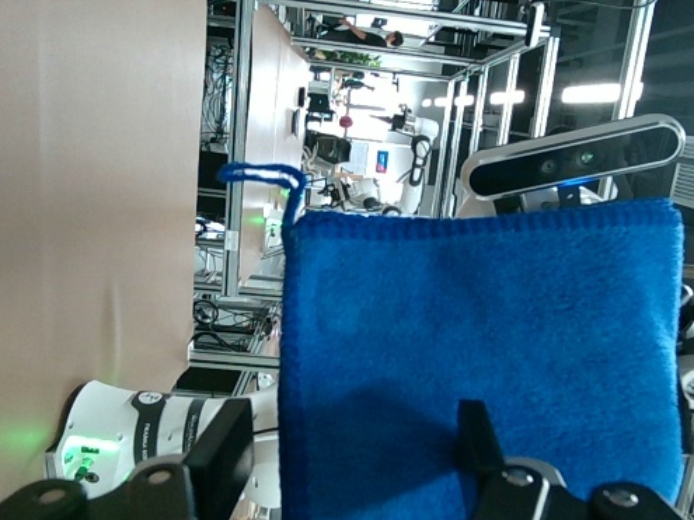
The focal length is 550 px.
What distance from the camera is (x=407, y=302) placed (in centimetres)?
15.7

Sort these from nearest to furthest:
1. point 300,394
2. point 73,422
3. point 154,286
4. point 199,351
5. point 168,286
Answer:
point 300,394 → point 73,422 → point 154,286 → point 168,286 → point 199,351

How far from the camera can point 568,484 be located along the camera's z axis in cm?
15.7

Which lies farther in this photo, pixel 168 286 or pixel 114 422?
pixel 168 286

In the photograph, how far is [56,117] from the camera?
0.773 meters

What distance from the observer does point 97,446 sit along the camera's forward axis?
0.895 meters

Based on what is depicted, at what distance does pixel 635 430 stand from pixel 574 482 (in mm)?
24

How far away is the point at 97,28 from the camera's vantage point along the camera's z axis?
856mm

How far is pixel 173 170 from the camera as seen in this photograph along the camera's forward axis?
51.09 inches

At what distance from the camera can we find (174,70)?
4.052 ft

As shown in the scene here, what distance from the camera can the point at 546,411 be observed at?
0.511 ft

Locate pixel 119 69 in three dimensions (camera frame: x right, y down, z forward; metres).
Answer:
(-0.389, -0.329, 0.950)

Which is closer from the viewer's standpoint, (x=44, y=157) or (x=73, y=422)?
(x=44, y=157)

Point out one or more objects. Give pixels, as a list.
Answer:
- loop tag [265, 178]

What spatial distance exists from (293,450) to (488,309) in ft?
0.222

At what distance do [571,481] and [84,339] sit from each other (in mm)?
932

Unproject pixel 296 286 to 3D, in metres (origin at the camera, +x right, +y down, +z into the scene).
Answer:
(-0.014, 0.007, 0.153)

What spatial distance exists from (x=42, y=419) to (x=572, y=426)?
86.4 centimetres
